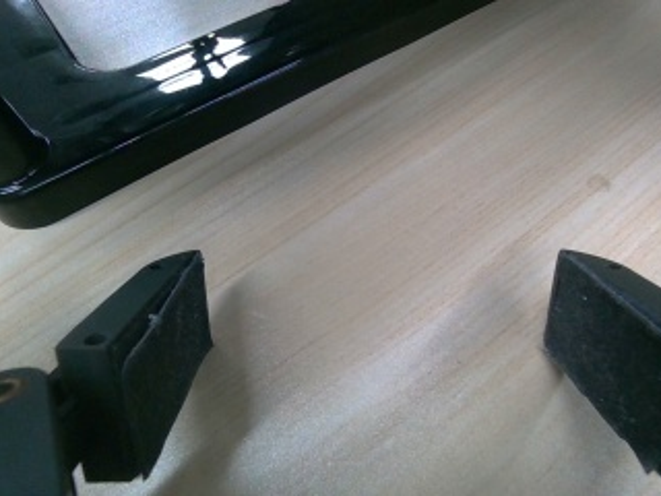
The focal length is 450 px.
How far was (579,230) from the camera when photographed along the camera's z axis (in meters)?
0.12

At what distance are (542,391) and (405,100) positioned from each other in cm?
9.1

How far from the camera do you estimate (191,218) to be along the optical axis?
11.9cm

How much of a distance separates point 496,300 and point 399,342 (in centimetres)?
2.6

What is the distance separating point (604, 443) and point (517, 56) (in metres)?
0.12

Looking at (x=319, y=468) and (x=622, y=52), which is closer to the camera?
(x=319, y=468)

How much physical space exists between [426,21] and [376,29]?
0.02 metres

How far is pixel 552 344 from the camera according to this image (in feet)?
0.33

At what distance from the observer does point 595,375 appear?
75 mm

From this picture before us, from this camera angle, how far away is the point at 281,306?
0.11m

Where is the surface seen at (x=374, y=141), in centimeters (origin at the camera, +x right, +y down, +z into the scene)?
(1.3, -3.1, 13.1)

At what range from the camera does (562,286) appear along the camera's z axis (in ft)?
0.27

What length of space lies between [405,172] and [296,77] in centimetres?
4.4

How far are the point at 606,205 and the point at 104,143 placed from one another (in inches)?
5.29

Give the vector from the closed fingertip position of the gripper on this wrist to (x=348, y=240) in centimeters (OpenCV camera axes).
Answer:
(-0.6, -0.9, 0.2)

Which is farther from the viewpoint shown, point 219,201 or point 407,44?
point 407,44

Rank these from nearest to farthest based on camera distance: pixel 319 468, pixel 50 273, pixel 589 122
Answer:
pixel 319 468 → pixel 50 273 → pixel 589 122

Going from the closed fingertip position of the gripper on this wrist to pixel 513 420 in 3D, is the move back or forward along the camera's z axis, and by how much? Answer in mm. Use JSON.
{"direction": "back", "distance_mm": 19}

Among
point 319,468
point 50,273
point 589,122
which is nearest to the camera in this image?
point 319,468

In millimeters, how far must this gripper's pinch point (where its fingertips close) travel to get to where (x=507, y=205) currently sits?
42

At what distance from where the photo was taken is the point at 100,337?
0.06 m

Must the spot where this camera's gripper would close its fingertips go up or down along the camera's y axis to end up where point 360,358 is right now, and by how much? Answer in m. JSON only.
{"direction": "down", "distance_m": 0.017}

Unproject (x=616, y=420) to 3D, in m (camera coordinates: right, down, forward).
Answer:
(0.046, 0.028, 0.070)

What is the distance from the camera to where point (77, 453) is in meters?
0.06

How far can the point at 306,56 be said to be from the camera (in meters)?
0.13

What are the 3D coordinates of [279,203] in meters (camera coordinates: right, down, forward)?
(-0.014, -0.012, 0.121)

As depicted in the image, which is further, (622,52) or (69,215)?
(622,52)
